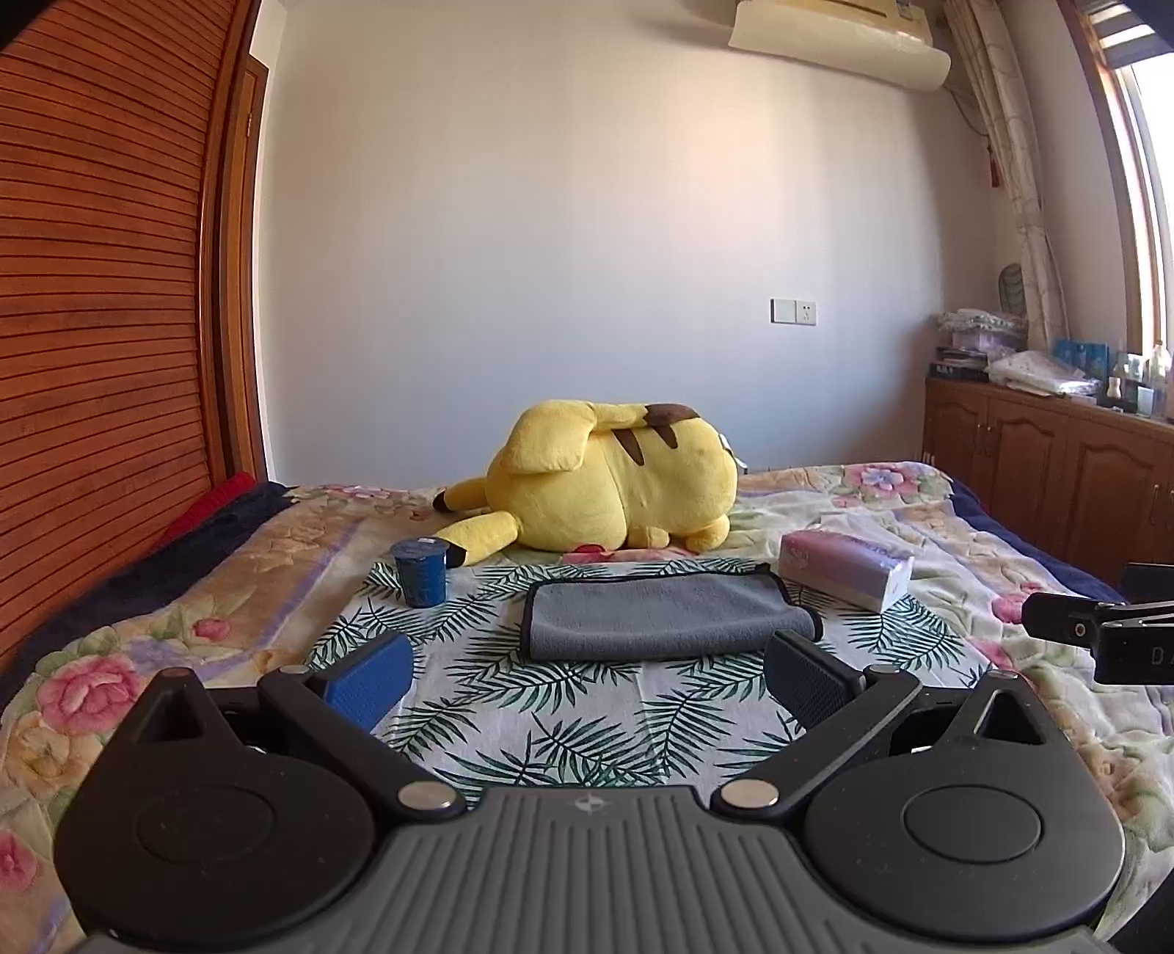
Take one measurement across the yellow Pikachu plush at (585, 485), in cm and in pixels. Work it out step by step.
Physical span ≈ 21.5 cm
Opposite edges: (581, 401), (588, 544)
Span in the image = √((588 − 581)² + (544 − 401)²) = 143 px
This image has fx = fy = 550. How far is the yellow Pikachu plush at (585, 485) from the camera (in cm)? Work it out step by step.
Distance from the camera = focal length × physical span ÷ span in the image = 550 × 21.5 ÷ 143 = 82.7 cm
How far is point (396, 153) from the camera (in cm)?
150.7
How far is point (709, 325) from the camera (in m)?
1.73
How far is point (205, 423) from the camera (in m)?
0.78
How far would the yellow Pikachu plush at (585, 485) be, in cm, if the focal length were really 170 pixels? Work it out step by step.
Distance from the camera = focal length × physical span ÷ span in the image = 170 × 21.5 ÷ 143 = 25.6 cm
